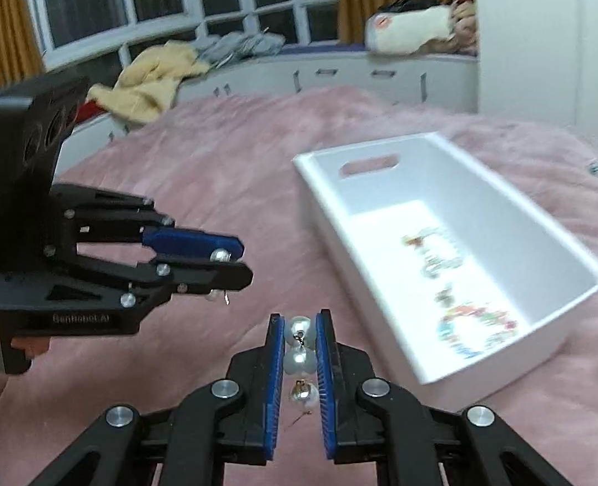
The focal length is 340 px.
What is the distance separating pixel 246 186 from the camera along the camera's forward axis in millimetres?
524

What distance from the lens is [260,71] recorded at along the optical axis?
6.709 ft

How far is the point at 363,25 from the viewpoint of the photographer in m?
1.870

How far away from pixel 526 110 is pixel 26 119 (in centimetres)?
135.9

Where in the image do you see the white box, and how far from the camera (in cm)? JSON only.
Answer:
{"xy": [468, 366], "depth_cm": 16.0}

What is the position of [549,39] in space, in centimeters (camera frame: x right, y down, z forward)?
(85.7, -68.7, 76.8)

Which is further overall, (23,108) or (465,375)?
(465,375)

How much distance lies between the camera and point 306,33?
2311 mm

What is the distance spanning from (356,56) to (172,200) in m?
1.534

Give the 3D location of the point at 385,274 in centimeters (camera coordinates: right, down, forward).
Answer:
(9.2, 3.4, 35.9)

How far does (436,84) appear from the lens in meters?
1.415

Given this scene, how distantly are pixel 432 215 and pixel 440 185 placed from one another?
4.7 cm

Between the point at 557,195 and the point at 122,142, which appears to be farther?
the point at 122,142

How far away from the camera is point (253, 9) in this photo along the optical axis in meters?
2.441

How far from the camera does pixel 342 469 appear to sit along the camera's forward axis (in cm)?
20.6

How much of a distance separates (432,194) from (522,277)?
17.7 centimetres

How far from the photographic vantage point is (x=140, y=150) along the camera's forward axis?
855mm

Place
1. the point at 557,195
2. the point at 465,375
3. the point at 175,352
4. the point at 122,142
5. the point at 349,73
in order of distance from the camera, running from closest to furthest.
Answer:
the point at 465,375 < the point at 175,352 < the point at 557,195 < the point at 122,142 < the point at 349,73
